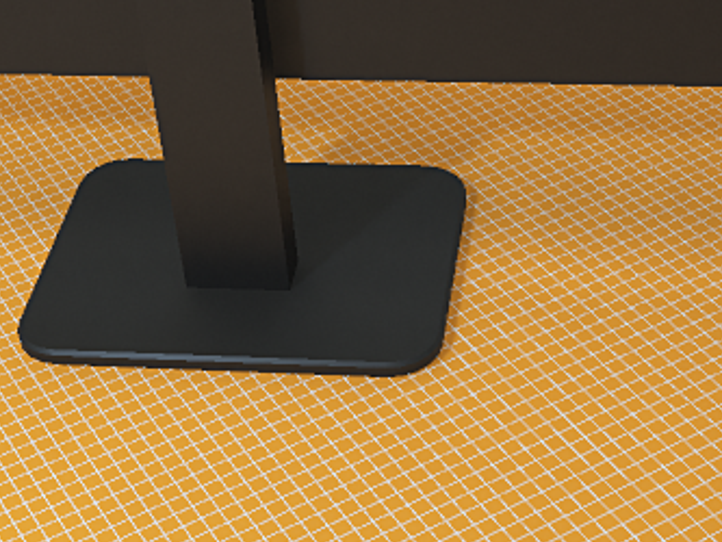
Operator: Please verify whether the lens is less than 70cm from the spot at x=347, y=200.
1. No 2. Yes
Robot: 1
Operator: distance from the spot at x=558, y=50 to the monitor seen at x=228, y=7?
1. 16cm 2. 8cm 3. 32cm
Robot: 1
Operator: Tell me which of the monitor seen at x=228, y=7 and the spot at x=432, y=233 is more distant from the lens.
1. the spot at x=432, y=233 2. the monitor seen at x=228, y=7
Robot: 1
